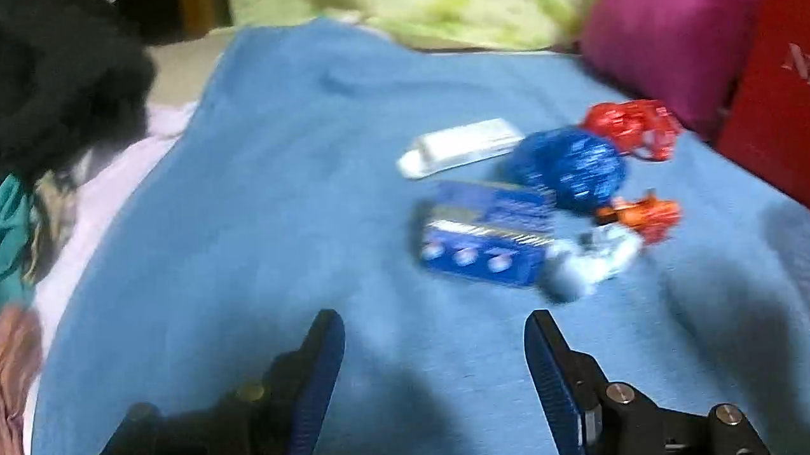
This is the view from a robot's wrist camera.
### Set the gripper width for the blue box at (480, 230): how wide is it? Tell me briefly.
The blue box at (480, 230) has a width of 87 mm.

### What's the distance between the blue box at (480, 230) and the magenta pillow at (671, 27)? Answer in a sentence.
The distance separating the blue box at (480, 230) and the magenta pillow at (671, 27) is roughly 457 mm.

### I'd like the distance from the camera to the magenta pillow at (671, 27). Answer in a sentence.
The magenta pillow at (671, 27) has a depth from the camera of 437 mm.

